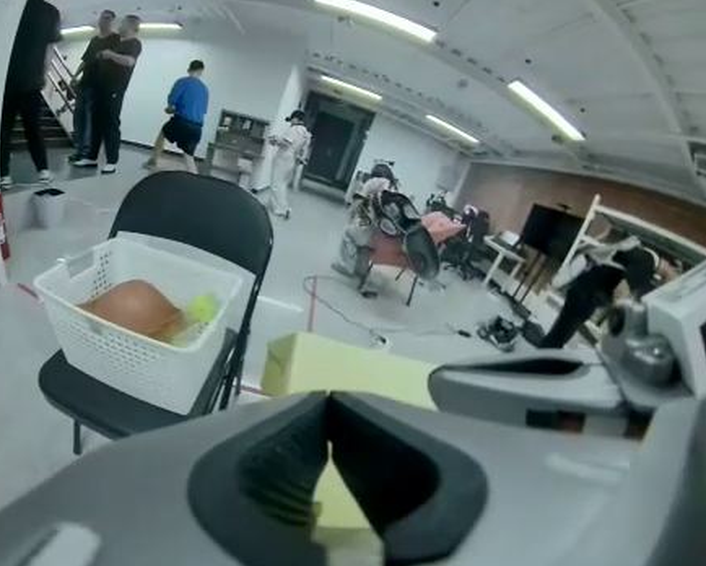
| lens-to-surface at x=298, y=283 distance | 1.86 m |
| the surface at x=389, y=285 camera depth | 2.53 m |
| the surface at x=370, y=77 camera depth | 3.82 m |
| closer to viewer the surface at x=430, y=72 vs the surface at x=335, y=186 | the surface at x=430, y=72 |
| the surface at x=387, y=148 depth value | 4.95 m |
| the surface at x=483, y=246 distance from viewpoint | 4.51 m |
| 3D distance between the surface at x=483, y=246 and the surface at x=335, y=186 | 3.28 m |
